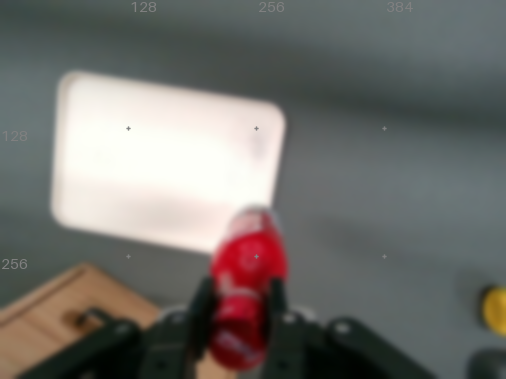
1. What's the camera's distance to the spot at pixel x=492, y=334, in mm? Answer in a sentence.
It's 545 millimeters away.
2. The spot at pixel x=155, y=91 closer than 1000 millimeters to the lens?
Yes.
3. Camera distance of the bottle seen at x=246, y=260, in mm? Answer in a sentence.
It's roughly 177 millimeters from the lens.
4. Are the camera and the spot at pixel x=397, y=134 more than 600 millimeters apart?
No.
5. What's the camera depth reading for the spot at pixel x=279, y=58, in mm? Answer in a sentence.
I'd say 486 millimeters.
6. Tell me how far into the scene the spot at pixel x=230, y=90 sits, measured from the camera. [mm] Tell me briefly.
Estimated at 497 millimeters.
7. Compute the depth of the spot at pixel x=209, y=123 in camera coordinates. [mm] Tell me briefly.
Somewhere near 508 millimeters.
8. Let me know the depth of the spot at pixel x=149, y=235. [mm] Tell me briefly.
Approximately 543 millimeters.
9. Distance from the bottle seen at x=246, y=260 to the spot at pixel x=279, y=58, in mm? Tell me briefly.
Approximately 401 millimeters.
